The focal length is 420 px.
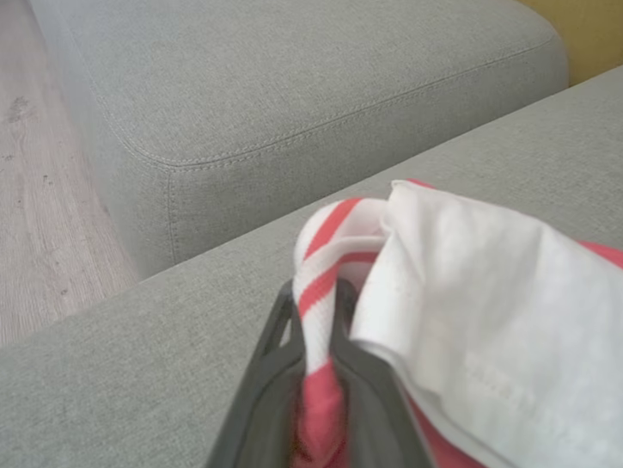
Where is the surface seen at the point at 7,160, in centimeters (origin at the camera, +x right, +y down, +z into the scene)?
(-69.0, -16.7, 95.2)

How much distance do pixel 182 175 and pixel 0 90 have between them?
119.2cm

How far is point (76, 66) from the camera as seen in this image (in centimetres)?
50.7

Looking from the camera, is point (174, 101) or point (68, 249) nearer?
point (174, 101)

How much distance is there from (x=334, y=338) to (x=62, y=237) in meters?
0.83

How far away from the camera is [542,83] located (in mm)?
507

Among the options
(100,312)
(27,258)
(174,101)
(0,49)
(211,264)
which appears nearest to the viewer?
(100,312)

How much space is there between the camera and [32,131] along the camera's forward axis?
1.03 meters

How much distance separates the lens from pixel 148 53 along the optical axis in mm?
449

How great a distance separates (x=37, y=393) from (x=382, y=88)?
1.213 feet

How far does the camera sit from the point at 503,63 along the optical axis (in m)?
0.47

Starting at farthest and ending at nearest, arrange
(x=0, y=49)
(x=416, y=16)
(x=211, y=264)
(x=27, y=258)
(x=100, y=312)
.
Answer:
(x=0, y=49), (x=27, y=258), (x=416, y=16), (x=211, y=264), (x=100, y=312)

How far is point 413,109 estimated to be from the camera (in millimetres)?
425

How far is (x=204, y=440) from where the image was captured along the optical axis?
15.2cm

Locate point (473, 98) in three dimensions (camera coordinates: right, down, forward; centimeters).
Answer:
(17.3, -14.5, 45.5)

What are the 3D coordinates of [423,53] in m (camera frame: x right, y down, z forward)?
(0.116, -0.187, 0.444)

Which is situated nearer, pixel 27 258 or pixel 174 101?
pixel 174 101

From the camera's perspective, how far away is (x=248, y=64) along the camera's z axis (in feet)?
1.37

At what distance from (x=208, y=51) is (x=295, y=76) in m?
0.10

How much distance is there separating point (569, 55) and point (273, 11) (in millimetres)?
399

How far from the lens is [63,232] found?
77.8 cm

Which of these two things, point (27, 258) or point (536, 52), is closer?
point (536, 52)

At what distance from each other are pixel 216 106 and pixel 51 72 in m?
1.16
